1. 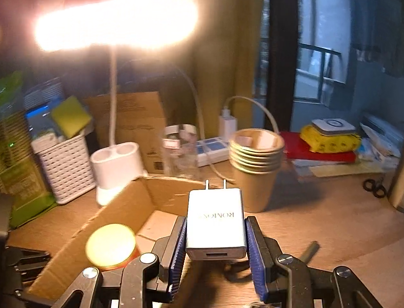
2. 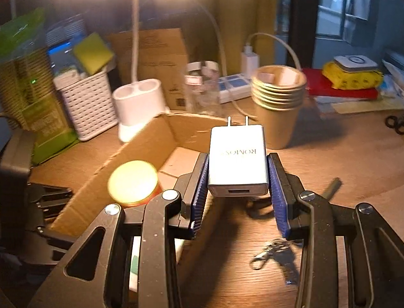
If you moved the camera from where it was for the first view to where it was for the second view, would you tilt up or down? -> Down
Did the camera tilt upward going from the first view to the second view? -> No
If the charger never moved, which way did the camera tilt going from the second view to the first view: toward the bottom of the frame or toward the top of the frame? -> Toward the top of the frame
